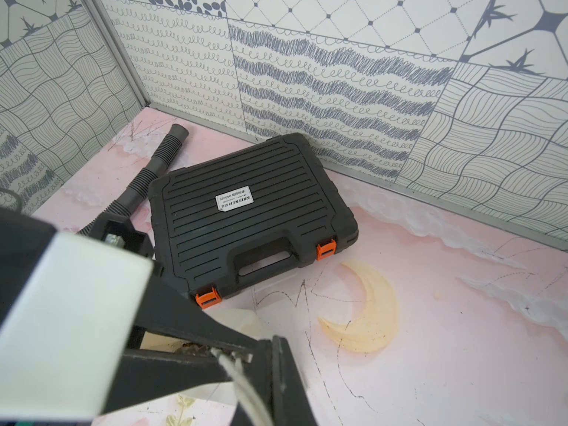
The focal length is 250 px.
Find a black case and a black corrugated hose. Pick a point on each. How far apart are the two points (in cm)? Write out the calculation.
Black case: at (298, 216), depth ~ 46.7 cm
Black corrugated hose: at (125, 204), depth ~ 56.1 cm
Gap in the image plane ~ 38.0 cm
Depth gap = 56.1 - 46.7 = 9.4 cm
Straight-line distance = sqrt(gap in the image plane**2 + depth gap**2) = sqrt(38.0**2 + 9.4**2) = 39.1 cm
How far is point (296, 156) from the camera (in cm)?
54.4
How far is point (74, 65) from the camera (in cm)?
63.8
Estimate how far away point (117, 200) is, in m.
0.560
